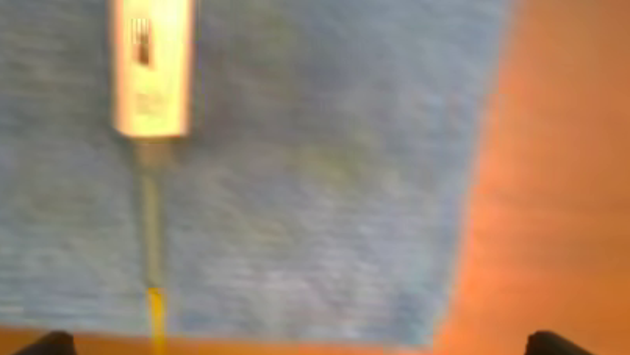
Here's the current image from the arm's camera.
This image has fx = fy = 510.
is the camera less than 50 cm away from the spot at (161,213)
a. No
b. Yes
b
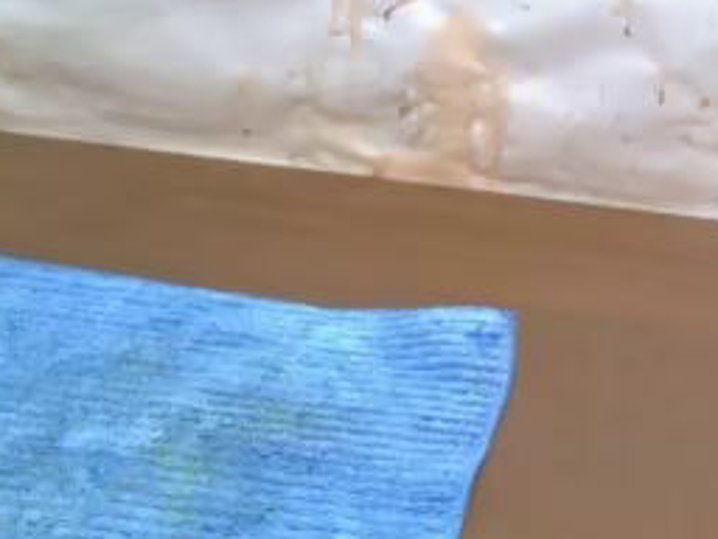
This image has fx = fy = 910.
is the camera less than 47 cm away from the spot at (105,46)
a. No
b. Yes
a
